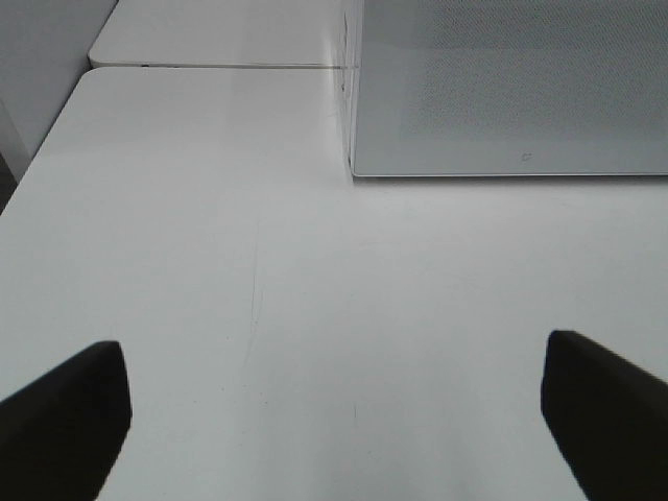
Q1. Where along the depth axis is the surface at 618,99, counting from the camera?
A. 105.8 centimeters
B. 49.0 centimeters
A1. B

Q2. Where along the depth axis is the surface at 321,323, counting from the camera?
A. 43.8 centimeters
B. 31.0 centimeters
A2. A

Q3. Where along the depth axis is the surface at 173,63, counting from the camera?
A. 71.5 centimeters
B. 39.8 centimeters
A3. A

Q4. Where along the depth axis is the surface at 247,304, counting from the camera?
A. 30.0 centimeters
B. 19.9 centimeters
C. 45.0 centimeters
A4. C

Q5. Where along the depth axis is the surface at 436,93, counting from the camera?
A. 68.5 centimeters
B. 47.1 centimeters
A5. B

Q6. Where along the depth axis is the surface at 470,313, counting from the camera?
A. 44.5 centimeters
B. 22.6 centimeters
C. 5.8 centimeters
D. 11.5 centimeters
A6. A

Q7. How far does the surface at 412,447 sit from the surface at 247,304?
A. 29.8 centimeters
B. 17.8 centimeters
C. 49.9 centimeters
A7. B

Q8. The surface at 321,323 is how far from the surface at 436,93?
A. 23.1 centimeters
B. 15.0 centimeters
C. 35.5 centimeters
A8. A

